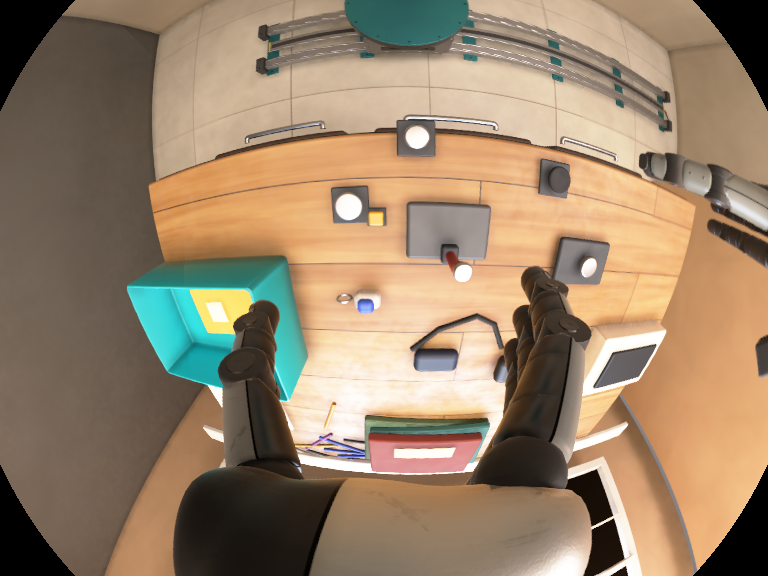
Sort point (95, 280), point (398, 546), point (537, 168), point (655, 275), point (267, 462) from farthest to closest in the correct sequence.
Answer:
point (95, 280), point (655, 275), point (537, 168), point (267, 462), point (398, 546)

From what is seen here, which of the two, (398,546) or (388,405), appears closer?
(398,546)

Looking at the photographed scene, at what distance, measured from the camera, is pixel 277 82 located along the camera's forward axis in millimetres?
813

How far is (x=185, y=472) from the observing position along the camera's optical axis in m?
0.880

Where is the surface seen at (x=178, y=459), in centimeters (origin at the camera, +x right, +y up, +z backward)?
(-126.0, -105.2, -93.9)

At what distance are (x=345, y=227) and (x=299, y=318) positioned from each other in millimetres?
210

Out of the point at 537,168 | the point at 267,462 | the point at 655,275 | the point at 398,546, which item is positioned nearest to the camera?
the point at 398,546

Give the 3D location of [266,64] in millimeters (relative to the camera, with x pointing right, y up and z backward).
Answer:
(-523, 995, -735)

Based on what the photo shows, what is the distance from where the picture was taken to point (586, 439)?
0.670m

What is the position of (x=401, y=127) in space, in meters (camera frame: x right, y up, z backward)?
(0.025, 0.228, -0.311)

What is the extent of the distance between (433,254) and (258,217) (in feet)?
0.993

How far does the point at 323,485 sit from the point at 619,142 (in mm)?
1651

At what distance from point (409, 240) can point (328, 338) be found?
26.2cm

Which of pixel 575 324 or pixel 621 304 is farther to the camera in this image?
pixel 621 304

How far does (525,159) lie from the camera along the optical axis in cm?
32.0

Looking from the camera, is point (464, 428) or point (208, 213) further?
point (464, 428)

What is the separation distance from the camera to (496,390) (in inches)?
21.60

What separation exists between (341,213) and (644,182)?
1.994ft

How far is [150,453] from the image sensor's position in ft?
2.764

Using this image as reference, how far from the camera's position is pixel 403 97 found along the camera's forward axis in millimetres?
843

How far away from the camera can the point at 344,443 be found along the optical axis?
2.320 feet

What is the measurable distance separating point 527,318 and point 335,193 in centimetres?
32.9

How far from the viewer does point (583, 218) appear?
34.9 centimetres
